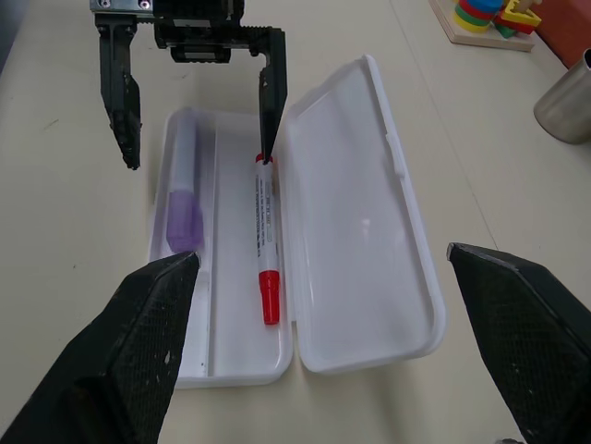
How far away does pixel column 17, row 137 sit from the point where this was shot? About 27.0 cm
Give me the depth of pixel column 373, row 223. About 20.3 cm
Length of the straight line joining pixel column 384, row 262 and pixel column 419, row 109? About 25.1 cm
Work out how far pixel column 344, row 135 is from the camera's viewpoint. About 24.1 cm
